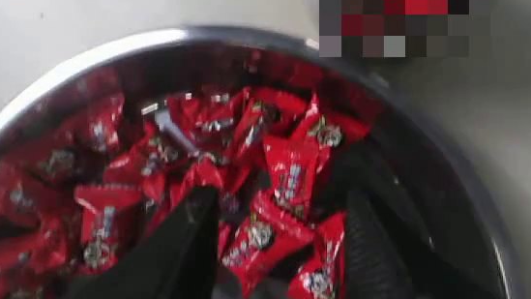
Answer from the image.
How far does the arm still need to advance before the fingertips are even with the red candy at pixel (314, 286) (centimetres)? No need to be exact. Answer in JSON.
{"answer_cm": 5}
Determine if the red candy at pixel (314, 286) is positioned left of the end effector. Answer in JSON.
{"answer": false}
